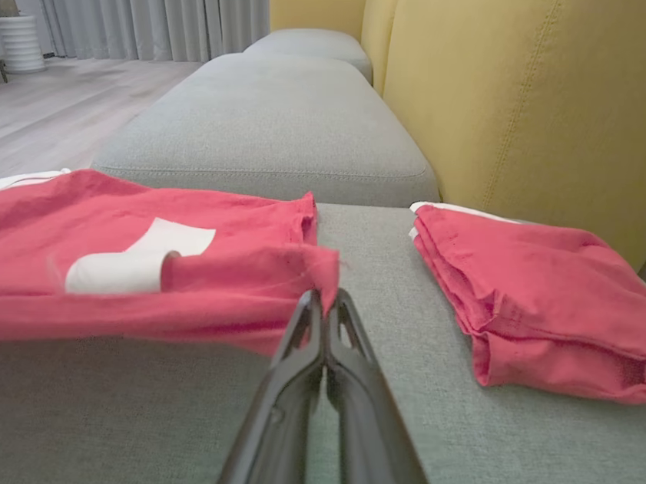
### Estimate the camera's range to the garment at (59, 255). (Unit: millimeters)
227 mm

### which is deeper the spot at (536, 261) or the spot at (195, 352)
The spot at (536, 261)

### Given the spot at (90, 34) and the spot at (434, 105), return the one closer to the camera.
The spot at (434, 105)

